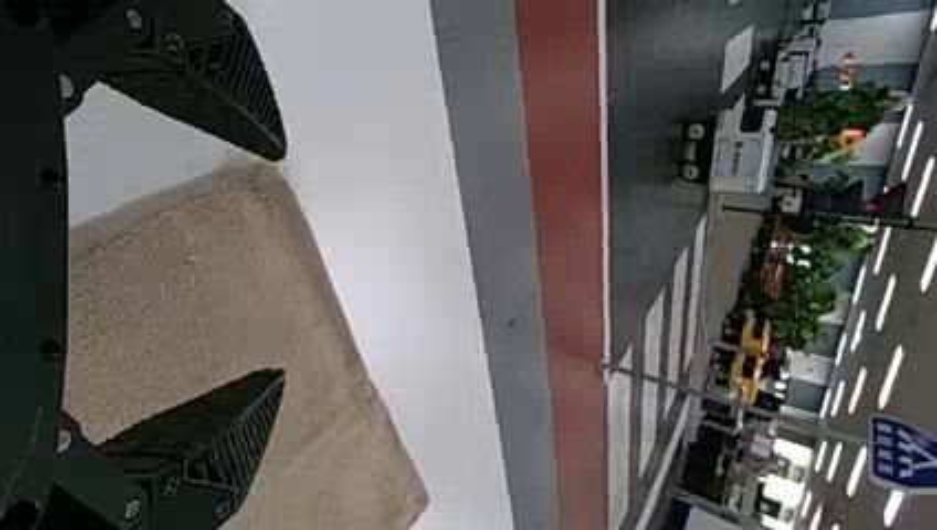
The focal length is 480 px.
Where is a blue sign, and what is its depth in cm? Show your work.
Pixel: (902, 447)
Opposite edges: (902, 422), (902, 489)
Size in the image = 489 - 422 = 67 px
Actual size ≈ 33.5 cm
Depth = focal length × actual size / size in the image = 480 × 33.5 / 67 = 240.0 cm
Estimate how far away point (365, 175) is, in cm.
30.6
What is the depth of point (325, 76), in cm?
27.0
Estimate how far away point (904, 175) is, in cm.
808.4
